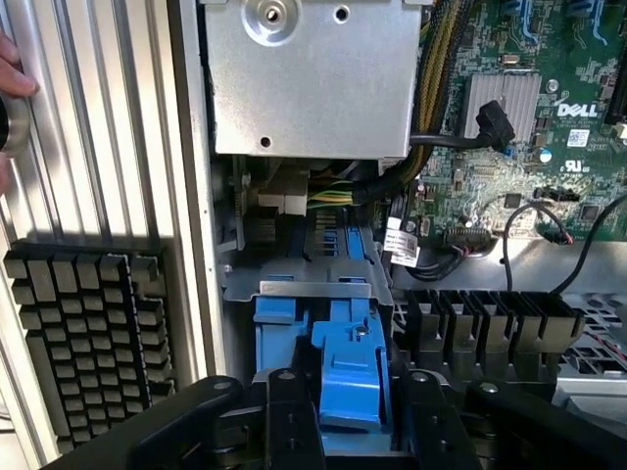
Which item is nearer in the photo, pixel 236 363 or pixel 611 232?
pixel 236 363

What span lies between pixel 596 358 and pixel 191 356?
324 mm

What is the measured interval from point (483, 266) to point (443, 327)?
100 mm

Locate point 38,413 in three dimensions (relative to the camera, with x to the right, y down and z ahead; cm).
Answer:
(-28.5, 18.2, 39.6)

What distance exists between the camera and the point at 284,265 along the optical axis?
0.167m

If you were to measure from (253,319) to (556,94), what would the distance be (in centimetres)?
24.7

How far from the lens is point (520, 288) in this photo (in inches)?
12.48

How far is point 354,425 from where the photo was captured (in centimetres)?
10.8

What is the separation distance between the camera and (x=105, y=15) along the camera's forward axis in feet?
0.858

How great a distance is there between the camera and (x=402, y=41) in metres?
0.112

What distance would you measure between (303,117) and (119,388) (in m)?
0.326

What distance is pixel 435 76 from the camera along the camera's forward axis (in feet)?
0.576

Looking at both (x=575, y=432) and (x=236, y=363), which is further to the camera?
(x=236, y=363)

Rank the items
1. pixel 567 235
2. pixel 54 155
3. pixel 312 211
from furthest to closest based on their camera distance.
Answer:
pixel 54 155, pixel 567 235, pixel 312 211

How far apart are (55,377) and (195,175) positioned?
321mm

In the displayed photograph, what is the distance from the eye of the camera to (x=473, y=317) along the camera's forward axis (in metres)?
0.233

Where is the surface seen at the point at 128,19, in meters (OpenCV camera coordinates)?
(-0.127, -0.152, 0.263)

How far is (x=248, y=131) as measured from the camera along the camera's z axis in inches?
4.81

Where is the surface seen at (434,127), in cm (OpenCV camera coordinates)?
(5.9, -5.5, 18.8)

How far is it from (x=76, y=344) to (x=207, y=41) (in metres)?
0.305

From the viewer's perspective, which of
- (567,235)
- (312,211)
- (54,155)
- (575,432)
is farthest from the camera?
(54,155)

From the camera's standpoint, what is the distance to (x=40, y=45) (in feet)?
0.883

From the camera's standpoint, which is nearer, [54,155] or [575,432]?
[575,432]
